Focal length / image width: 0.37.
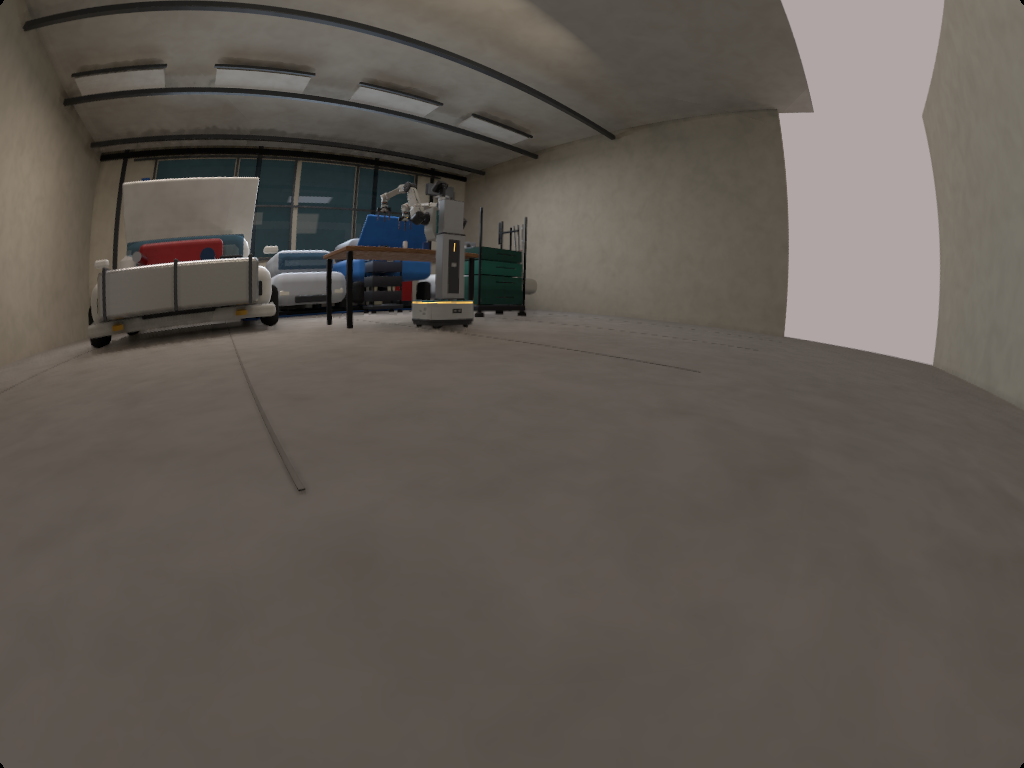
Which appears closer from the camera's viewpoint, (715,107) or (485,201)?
(715,107)

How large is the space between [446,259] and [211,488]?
9.997ft

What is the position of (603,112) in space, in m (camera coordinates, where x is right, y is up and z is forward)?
(1.800, 5.341, 6.094)

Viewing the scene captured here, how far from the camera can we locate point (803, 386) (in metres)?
1.455

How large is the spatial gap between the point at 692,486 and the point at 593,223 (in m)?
8.217

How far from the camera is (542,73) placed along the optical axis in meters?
4.840

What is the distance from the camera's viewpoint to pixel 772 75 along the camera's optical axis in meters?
3.498

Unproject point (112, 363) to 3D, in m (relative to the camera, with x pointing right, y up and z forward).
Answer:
(-2.751, 0.141, 1.609)

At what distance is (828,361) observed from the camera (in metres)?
2.502

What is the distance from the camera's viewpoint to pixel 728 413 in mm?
1031

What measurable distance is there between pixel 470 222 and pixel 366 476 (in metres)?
11.422

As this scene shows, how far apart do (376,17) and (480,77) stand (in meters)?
2.279

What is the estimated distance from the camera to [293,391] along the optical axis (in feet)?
3.735

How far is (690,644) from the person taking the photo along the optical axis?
280 mm

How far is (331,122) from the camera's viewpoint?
242.34 inches

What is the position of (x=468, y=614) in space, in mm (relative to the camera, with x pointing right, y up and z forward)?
(-43, -230, 335)

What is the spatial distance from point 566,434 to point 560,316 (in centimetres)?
563.3

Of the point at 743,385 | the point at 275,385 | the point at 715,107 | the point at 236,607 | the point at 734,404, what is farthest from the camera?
the point at 715,107

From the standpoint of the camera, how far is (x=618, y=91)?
17.017ft

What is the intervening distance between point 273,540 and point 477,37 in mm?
6140

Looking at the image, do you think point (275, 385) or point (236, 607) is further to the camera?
point (275, 385)

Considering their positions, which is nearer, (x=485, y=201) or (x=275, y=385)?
(x=275, y=385)

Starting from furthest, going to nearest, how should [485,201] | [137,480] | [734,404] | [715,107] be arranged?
1. [485,201]
2. [715,107]
3. [734,404]
4. [137,480]
